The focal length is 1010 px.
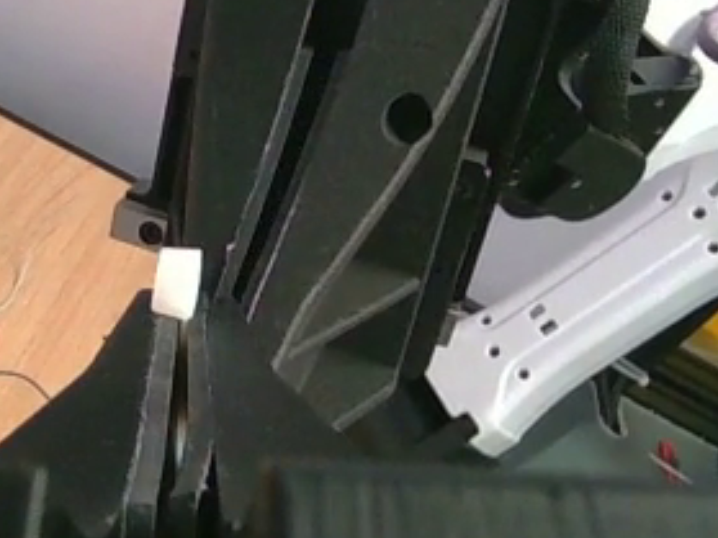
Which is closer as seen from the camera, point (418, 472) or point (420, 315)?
point (418, 472)

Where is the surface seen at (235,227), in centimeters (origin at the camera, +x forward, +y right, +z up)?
(17.1, -2.1, 0.7)

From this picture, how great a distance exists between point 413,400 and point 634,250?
135mm

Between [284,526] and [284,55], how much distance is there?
0.473ft

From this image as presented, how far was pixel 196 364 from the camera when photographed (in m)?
0.110

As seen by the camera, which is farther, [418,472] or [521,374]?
[521,374]

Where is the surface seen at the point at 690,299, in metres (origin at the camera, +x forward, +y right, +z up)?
(0.529, 0.159, -0.014)

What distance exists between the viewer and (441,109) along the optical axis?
0.174 m

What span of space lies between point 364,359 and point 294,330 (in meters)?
0.044

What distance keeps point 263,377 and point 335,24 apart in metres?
0.093

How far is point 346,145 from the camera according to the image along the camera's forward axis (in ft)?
0.562

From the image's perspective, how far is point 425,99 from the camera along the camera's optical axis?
0.173 metres

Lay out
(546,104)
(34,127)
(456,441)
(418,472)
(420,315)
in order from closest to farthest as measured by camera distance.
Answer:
(418,472)
(420,315)
(546,104)
(456,441)
(34,127)

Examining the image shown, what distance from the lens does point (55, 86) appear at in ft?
2.641

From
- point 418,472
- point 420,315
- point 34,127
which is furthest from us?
point 34,127

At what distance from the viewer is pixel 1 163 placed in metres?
0.717

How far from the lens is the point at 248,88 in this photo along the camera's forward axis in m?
0.173

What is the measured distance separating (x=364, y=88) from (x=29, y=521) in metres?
0.141

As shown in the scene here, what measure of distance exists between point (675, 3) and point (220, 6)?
0.273m

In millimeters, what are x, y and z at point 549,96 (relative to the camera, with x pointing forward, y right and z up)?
(301, 54, 50)

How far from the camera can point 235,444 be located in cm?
8.8

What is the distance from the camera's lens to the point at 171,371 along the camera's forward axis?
10.7cm

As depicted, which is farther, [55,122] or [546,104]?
[55,122]
